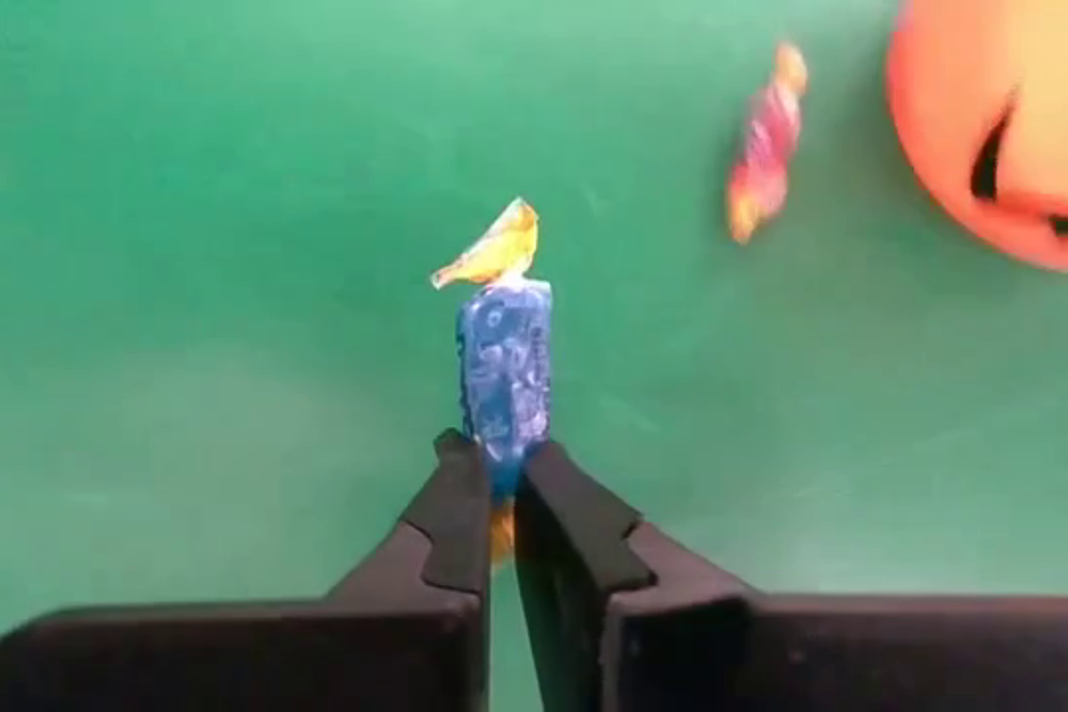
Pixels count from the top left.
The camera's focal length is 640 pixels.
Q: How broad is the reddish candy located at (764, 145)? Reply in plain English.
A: Maybe 0.6 inches.
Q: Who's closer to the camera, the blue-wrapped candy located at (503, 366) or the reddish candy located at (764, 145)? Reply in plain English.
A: I'd say the blue-wrapped candy.
